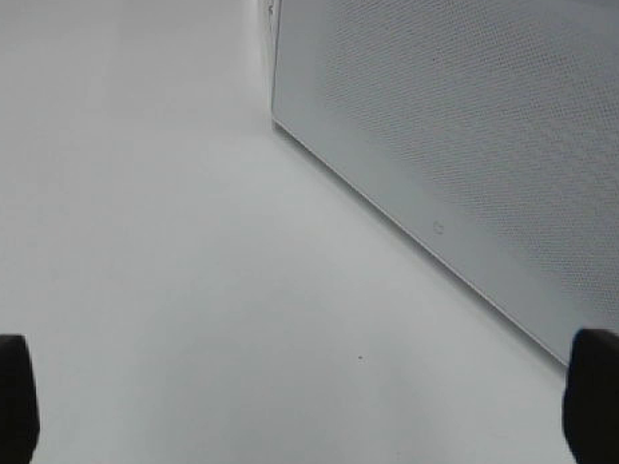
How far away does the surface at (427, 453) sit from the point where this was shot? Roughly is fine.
About 384 millimeters

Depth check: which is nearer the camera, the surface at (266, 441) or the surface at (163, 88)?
The surface at (266, 441)

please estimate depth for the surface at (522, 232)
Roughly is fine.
About 384 millimeters

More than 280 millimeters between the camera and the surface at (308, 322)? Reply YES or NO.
YES

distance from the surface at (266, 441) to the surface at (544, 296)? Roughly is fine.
About 183 millimeters

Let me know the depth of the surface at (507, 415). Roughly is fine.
About 403 millimeters

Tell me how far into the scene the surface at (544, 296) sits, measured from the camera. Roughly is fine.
About 396 millimeters

